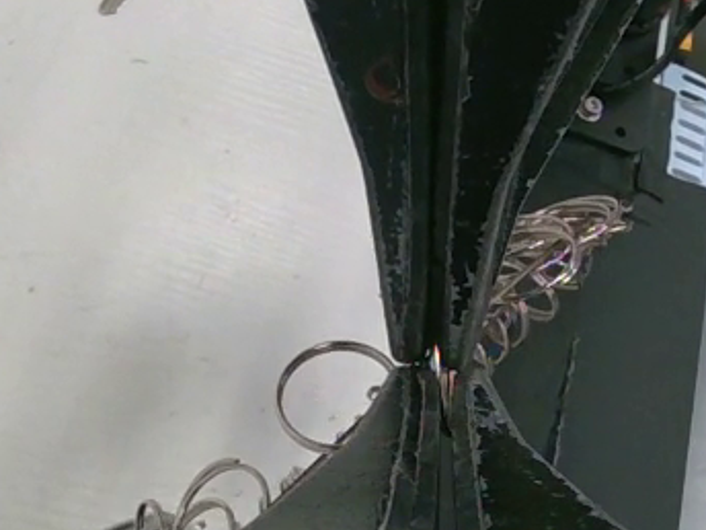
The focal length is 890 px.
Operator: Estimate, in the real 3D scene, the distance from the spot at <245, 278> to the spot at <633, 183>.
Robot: 8 in.
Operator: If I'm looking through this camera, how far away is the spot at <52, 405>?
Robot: 14 in.
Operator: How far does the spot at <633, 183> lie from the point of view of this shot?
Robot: 18 in.
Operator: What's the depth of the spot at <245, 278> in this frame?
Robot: 15 in.
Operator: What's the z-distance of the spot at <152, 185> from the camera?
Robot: 16 in.
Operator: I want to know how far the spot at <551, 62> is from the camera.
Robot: 4 in.
